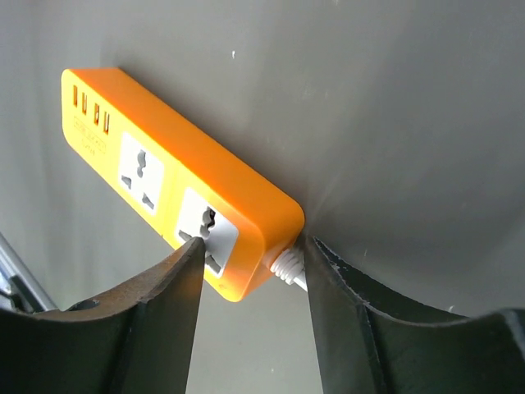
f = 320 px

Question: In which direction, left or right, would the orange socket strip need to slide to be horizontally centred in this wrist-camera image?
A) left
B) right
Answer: B) right

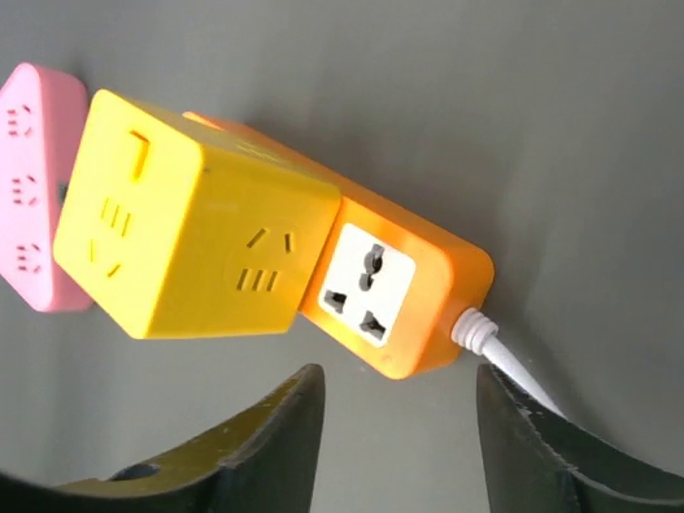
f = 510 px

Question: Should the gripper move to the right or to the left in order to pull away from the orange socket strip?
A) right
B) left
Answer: B) left

